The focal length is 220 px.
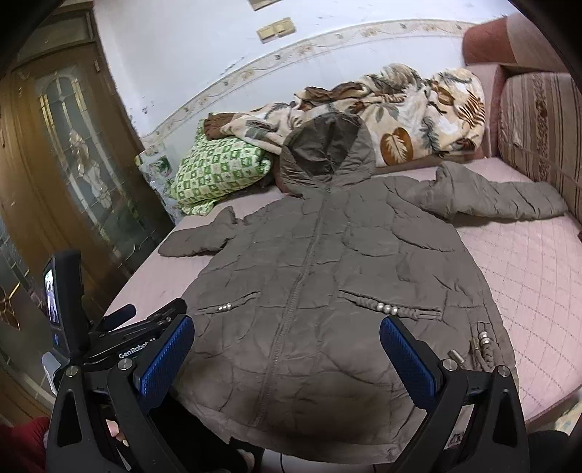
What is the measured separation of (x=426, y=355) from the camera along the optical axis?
0.072 metres

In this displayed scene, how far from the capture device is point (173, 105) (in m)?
0.991

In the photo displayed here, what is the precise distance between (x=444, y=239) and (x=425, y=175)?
0.373 m

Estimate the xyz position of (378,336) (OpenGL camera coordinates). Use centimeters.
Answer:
(10.0, -9.5, -22.0)

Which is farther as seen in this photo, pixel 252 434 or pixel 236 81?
pixel 236 81

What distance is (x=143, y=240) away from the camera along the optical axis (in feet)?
3.757

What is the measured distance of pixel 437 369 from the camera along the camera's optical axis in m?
0.061

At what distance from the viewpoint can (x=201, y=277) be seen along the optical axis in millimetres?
452

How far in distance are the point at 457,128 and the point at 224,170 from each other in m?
0.829

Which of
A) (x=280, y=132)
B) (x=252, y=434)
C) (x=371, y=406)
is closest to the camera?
(x=371, y=406)

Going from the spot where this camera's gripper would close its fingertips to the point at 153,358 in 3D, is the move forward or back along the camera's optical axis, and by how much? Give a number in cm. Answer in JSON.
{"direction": "back", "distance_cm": 5.9}

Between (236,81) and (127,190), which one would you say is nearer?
(236,81)

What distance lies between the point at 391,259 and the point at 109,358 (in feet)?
1.148

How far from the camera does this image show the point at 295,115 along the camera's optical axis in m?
0.721

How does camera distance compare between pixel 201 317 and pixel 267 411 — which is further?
pixel 201 317

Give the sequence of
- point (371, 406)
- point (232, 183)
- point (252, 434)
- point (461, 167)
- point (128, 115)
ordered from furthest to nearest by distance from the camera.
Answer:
point (128, 115)
point (232, 183)
point (461, 167)
point (252, 434)
point (371, 406)

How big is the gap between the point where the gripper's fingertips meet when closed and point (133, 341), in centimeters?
12.6

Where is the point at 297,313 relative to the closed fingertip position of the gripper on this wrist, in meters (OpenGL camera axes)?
(0.012, -0.047, -0.162)

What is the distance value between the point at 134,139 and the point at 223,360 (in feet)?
4.785

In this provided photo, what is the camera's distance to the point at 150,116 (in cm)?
106.3

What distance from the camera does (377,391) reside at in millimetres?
172

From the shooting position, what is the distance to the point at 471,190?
302mm

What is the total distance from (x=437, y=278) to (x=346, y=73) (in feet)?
3.069

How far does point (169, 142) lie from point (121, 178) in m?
0.379

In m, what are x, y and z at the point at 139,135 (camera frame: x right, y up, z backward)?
(-0.954, 0.748, -1.072)

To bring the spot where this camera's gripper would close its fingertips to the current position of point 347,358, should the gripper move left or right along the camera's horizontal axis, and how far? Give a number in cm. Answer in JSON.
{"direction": "right", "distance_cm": 6.3}

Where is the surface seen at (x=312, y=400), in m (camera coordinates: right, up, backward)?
(0.025, -0.148, -0.186)
